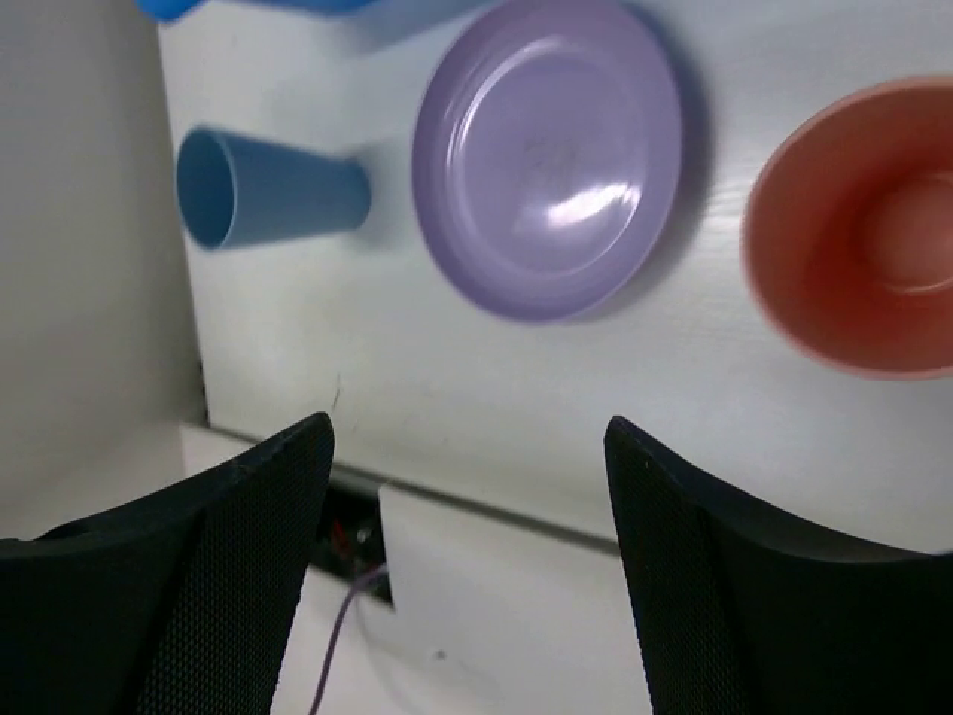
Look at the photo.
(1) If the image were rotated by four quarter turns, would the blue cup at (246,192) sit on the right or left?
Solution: left
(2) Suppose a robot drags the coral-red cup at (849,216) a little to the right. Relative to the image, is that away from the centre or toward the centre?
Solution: away from the centre
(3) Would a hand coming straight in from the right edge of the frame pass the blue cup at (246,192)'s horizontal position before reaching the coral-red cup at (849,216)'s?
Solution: no
